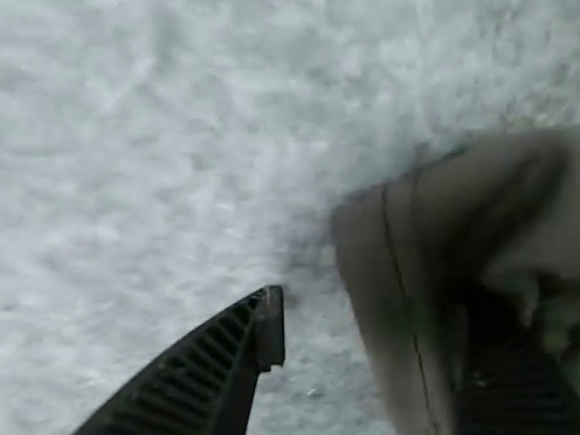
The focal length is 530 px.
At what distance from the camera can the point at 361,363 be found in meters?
0.140

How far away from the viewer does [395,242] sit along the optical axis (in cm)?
11.5

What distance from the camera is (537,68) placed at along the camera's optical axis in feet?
0.334

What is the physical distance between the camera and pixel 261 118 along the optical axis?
0.108 metres

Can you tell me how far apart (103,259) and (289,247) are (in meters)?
0.044

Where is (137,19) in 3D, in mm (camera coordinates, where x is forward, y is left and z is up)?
(100, 28, 37)

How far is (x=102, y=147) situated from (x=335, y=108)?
49 millimetres

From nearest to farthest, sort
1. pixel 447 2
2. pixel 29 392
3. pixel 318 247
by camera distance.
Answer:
pixel 447 2
pixel 318 247
pixel 29 392

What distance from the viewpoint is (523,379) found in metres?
0.091

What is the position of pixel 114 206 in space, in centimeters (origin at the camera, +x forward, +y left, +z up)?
(11.9, 3.9, 0.2)

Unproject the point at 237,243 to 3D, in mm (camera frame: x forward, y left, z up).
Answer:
(123, 12, -6)

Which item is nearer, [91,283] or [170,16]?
[170,16]

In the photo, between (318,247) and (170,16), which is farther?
(318,247)

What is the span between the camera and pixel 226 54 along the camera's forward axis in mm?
103

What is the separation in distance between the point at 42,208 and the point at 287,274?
0.187 feet

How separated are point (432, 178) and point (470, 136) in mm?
12

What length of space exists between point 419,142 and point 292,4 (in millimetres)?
37

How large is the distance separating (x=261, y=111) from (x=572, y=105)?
0.203ft

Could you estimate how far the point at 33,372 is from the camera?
144 mm

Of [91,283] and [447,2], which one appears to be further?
[91,283]

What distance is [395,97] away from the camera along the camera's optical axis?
4.14 inches

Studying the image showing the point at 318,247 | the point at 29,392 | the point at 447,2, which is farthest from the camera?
the point at 29,392

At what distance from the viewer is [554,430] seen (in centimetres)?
8.0
